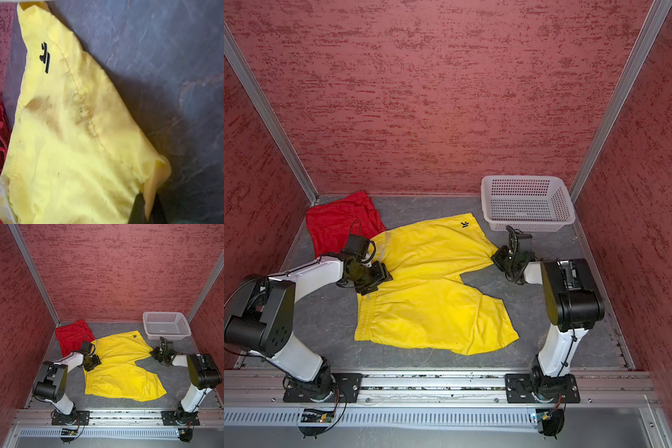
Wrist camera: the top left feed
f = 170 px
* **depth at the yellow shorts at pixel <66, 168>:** 18 cm.
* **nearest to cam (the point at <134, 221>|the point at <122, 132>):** The point at <134, 221>.
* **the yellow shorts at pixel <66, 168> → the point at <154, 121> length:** 12 cm.
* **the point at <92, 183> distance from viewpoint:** 14 cm.
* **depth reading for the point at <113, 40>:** 12 cm.
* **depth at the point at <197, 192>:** 8 cm.
